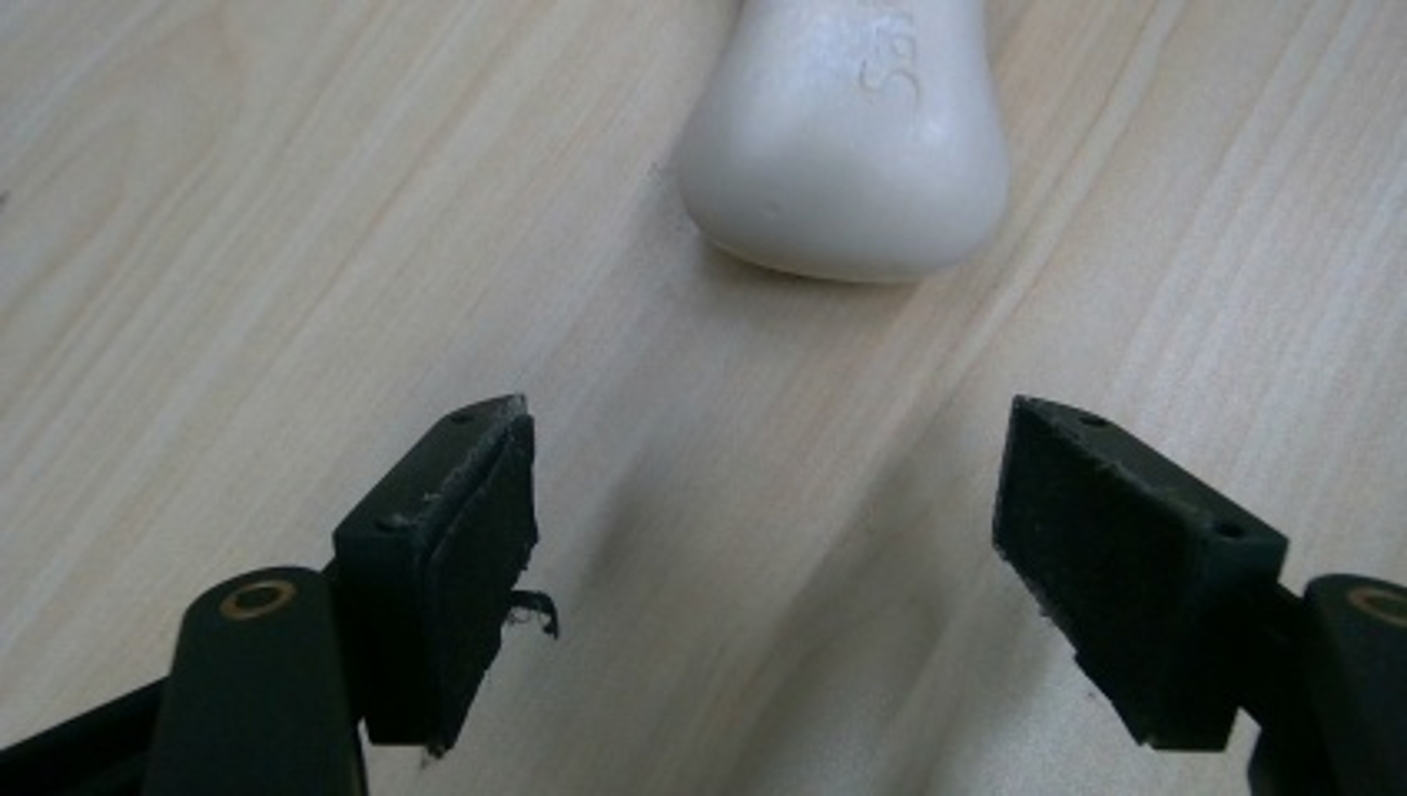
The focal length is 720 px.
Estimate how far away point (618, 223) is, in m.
0.136
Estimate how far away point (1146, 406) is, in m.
0.120
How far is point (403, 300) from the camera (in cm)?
13.7
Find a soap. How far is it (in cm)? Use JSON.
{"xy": [854, 140], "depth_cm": 10.2}
